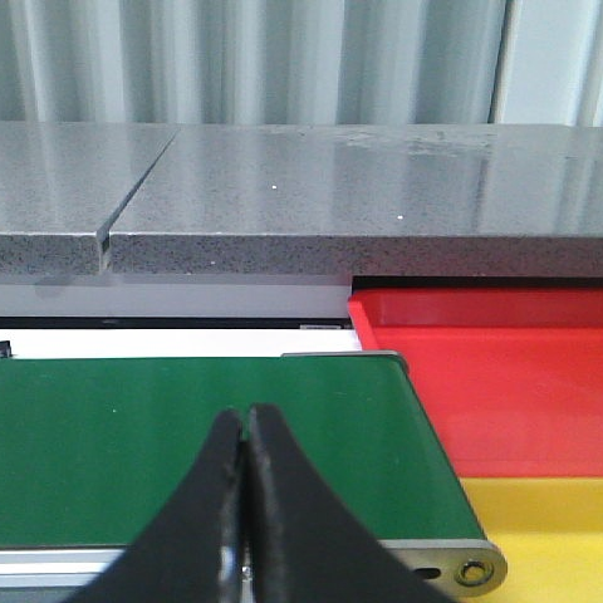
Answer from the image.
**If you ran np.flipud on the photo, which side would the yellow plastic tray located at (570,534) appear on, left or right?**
right

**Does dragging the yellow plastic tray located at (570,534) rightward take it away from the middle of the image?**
yes

